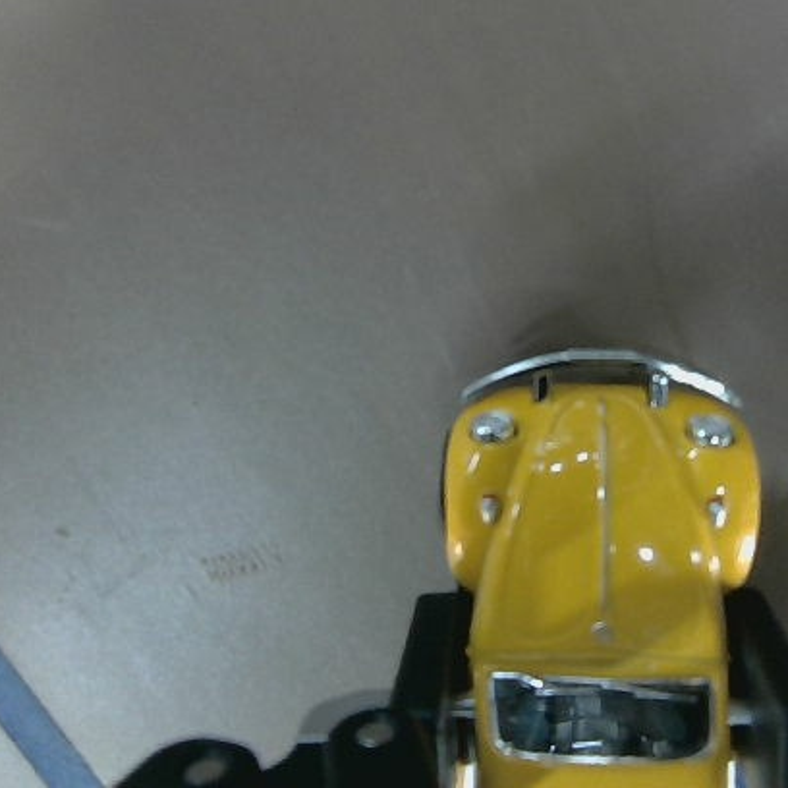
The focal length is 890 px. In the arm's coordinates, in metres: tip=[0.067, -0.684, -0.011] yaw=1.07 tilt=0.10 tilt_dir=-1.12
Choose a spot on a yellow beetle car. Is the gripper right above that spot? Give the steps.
Yellow beetle car: pixel (601, 468)
Going straight down, the gripper lands at: (588, 646)
Offset right in the picture ~ 0.001 m
Offset up in the picture ~ 0.040 m
Picture right, in the arm's axes = (cos(yaw), sin(yaw)) = (cos(1.07), sin(1.07)) = (0.480, 0.877)
Picture up, in the arm's axes = (-sin(yaw), cos(yaw)) = (-0.877, 0.480)
Move = offset right * picture right + offset up * picture up = 0.001 * (0.480, 0.877) + 0.040 * (-0.877, 0.480) = (-0.035, 0.020) m
New position = tip + move = (0.067, -0.684) + (-0.035, 0.020) = (0.032, -0.664) m
Length of the move = sqrt((-0.035)**2 + 0.020**2) = 0.040 m
Lined up (within 0.02 m)? 0.040 >= 0.02, so no
